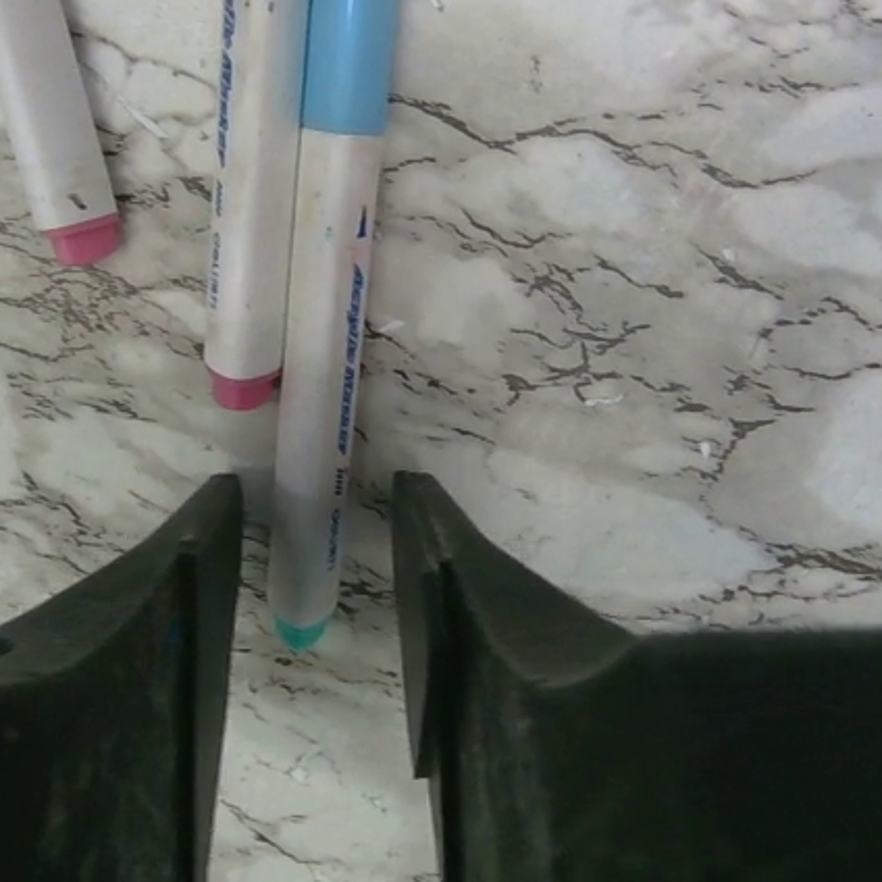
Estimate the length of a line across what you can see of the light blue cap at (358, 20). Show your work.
True size ≈ 1.3 cm
Edge pixels: (308, 16), (397, 24)
Size in the image = sqrt((397 - 308)^2 + (24 - 16)^2) = 89 px
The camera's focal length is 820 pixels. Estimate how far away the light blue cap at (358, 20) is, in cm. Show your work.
Depth = focal length * true size / size in the image = 820 * 1.3 / 89 = 12.0 cm
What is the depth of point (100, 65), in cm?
12.8
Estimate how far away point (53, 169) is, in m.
0.123
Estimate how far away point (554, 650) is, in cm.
7.1
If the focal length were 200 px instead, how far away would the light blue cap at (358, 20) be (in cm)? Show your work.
Depth = focal length * true size / size in the image = 200 * 1.3 / 89 = 2.9 cm
